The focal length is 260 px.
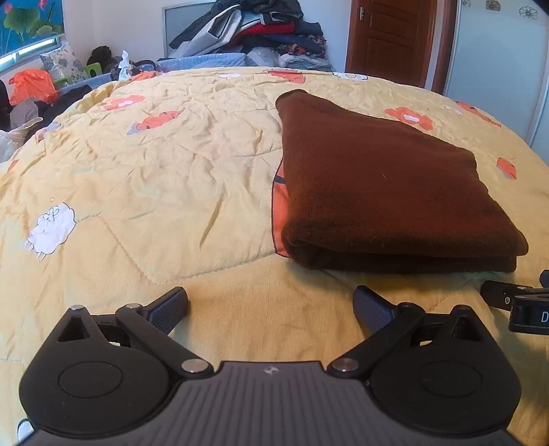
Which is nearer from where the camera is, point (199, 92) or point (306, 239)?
point (306, 239)

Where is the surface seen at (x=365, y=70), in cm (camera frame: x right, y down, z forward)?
(93.6, -155.2, 203.7)

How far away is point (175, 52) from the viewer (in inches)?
69.22

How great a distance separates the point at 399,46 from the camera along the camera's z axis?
1810mm

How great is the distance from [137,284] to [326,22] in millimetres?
2566

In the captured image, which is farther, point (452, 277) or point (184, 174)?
point (184, 174)

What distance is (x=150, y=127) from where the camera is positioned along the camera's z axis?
325 mm

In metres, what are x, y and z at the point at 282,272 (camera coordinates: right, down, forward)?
(0.008, 0.028, 0.161)

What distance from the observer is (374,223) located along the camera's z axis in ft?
0.46

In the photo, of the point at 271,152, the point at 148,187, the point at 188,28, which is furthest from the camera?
the point at 188,28

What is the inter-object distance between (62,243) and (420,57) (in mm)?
2975

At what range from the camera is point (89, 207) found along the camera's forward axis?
0.662 ft

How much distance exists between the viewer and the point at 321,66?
5.852 feet

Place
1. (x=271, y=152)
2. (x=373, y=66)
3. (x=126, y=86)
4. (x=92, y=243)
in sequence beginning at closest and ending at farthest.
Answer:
(x=92, y=243)
(x=271, y=152)
(x=126, y=86)
(x=373, y=66)

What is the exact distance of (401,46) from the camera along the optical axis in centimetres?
180.3

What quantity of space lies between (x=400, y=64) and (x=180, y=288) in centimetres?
281.9

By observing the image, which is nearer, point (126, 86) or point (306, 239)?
point (306, 239)

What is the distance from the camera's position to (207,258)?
6.62 inches

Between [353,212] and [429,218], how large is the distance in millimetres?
54

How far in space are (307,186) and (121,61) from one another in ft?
2.83

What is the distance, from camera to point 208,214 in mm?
198

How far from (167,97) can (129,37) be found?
255.6cm

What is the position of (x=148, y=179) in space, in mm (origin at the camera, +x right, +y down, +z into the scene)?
(-120, -49, 230)
